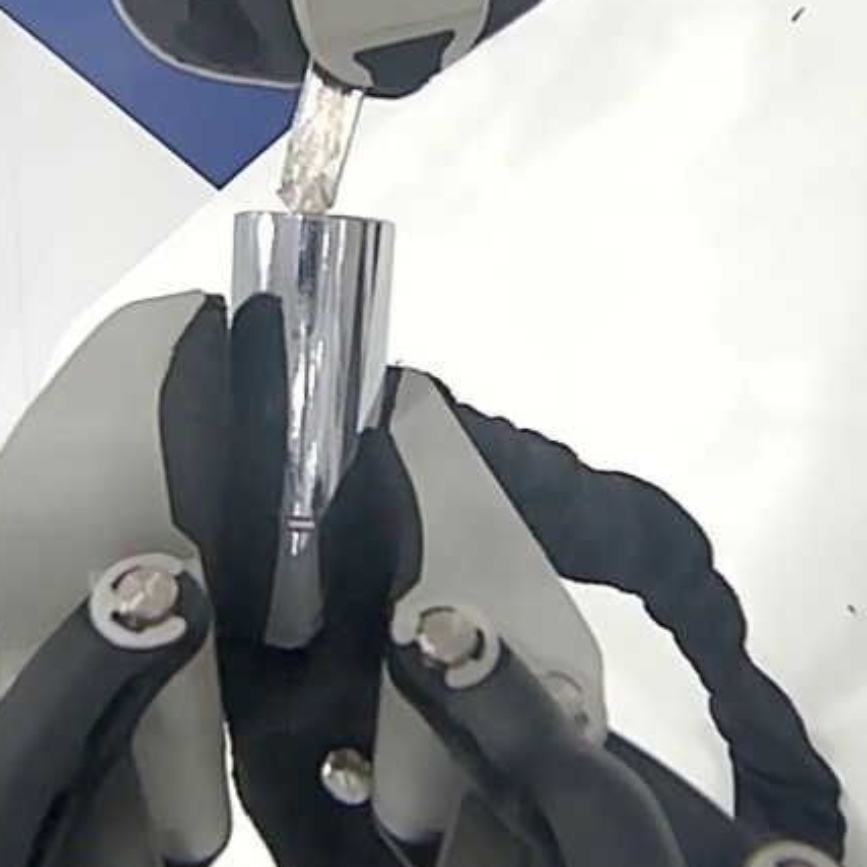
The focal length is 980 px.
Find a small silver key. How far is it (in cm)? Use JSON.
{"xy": [323, 128], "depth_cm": 11.5}
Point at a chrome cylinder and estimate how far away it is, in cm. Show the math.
Pixel: (323, 269)
Edge pixels: (297, 645), (312, 214)
Span in the image = √((312 − 297)² + (645 − 214)²) = 431 px
Real span ≈ 4.9 cm
Depth = focal length × real span / span in the image = 980 × 4.9 / 431 = 11.1 cm
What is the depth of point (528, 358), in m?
0.44
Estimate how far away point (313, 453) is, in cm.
11.2
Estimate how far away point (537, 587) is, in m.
0.10
